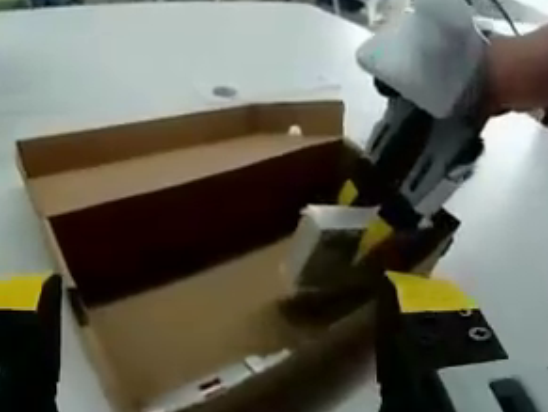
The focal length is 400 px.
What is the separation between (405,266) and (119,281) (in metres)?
0.231

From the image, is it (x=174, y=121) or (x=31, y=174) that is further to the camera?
(x=174, y=121)

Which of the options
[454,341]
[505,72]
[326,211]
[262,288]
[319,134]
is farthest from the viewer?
[319,134]

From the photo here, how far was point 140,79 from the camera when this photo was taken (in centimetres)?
59.6

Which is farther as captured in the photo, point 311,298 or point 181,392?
point 311,298

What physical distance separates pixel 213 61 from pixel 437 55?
573 millimetres

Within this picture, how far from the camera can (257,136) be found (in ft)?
1.568

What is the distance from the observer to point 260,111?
500mm

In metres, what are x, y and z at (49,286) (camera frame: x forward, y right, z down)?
(0.102, -0.063, 0.027)

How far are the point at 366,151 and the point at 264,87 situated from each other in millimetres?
387

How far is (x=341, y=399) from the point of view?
28.1cm

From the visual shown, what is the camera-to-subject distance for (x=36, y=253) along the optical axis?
0.309 m

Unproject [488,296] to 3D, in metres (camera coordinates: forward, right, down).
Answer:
(0.382, 0.232, 0.109)

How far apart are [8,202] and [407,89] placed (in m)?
0.372

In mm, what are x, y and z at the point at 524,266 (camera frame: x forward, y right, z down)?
(425, 311, 93)

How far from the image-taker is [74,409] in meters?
0.224

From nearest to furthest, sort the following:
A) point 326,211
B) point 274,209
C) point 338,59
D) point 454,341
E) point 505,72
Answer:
point 454,341 → point 505,72 → point 326,211 → point 274,209 → point 338,59

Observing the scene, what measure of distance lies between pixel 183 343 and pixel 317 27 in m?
0.992

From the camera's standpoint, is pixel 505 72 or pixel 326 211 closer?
pixel 505 72

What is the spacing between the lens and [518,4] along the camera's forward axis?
12.440 ft

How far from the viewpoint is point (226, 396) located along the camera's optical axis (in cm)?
19.6

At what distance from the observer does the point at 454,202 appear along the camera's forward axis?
505 mm

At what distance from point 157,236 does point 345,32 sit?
955mm
